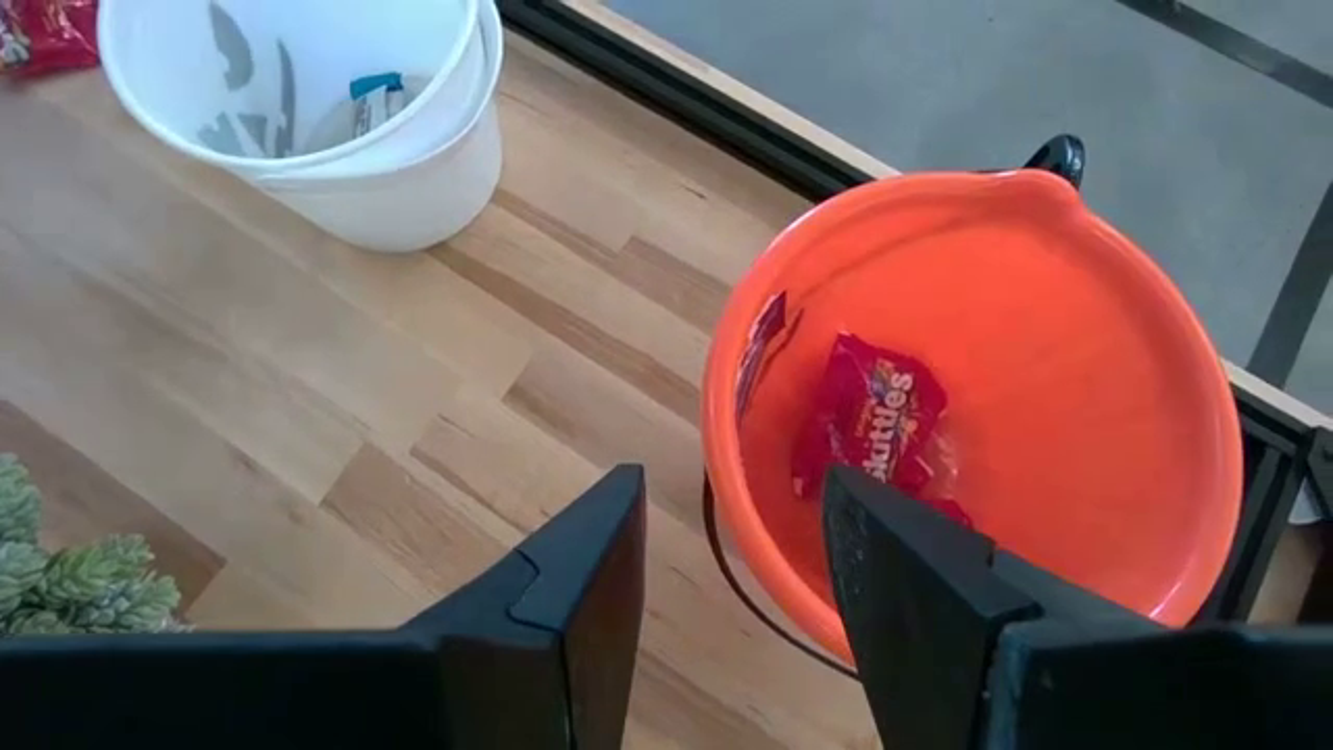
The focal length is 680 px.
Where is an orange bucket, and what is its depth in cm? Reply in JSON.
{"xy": [965, 267], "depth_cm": 25.7}
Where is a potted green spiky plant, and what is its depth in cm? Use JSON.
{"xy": [80, 590], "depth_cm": 23.1}
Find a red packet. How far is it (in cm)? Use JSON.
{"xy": [882, 398], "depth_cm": 31.8}
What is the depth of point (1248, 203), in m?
1.355
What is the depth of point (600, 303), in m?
0.358
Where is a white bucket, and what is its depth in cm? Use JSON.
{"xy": [234, 71], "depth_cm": 32.1}
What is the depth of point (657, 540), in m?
0.329
